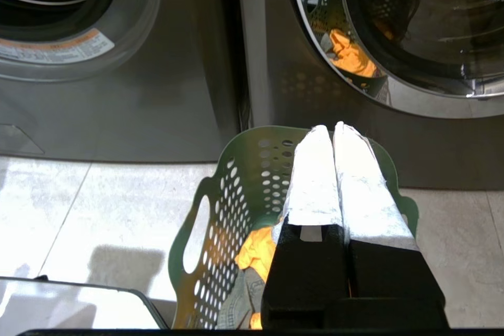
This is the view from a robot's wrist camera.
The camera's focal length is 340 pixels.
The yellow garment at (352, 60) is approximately 4.3 centimeters in width.
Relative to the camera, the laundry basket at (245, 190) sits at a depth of 62.7 centimeters.
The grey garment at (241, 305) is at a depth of 56.3 centimeters.
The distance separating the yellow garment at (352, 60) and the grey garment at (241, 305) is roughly 43.5 centimeters.
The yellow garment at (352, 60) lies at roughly 50.9 centimeters from the camera.
